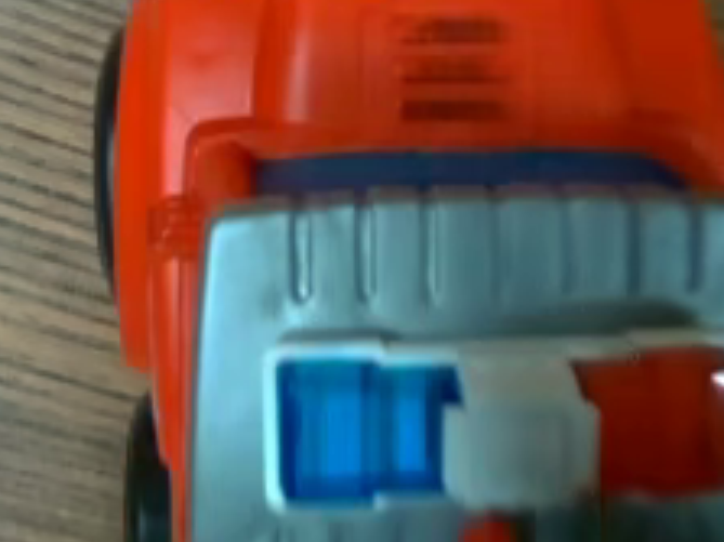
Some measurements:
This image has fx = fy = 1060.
Q: From the camera, how far is point [641, 147]? Reply in plain English.
A: From where the picture was taken, point [641, 147] is about 8.2 centimetres away.
Q: distance from camera to point [469, 417]? Reply in plain English.
A: Point [469, 417] lies at roughly 6.8 centimetres from the camera.
Q: Is point [641, 287] nearer than 5.4 centimetres to the camera or not? (yes/no)
A: no
